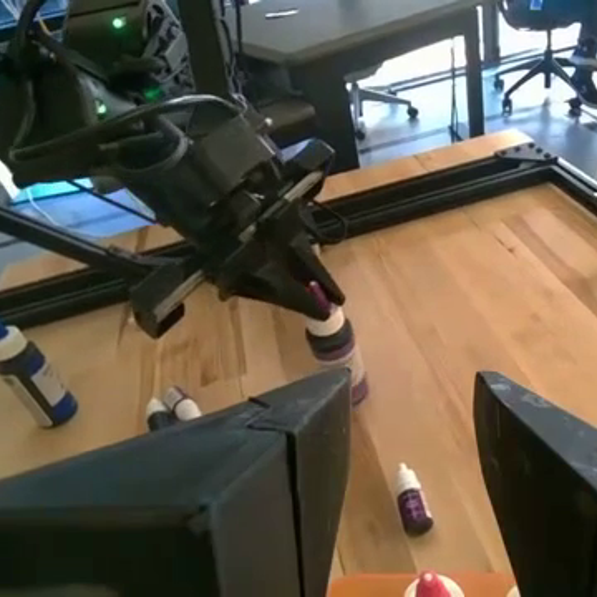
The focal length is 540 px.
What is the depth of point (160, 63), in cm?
34.4
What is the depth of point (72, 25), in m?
0.35
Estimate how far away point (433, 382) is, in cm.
44.7
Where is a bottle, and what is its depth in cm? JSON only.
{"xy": [20, 365], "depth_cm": 43.7}
